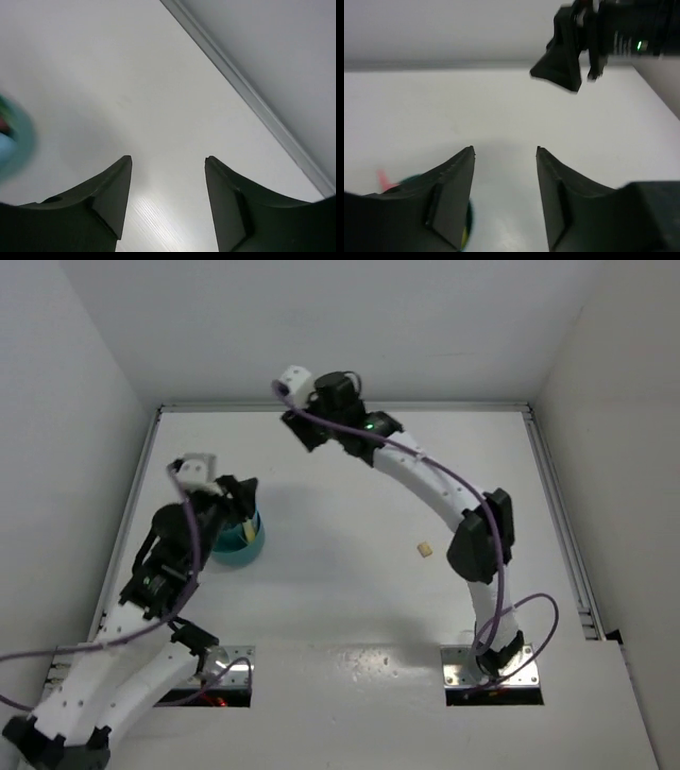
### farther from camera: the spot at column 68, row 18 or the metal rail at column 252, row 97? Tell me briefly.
The metal rail at column 252, row 97 is the farther one.

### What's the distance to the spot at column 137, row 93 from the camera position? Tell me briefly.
That's 42.3 cm.

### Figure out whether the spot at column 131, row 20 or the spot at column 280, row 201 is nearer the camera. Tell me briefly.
The spot at column 280, row 201, it seems.

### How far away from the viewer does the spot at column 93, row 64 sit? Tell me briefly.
Its depth is about 41.3 cm.

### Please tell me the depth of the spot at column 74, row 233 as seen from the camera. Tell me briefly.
I'd estimate 6.0 cm.

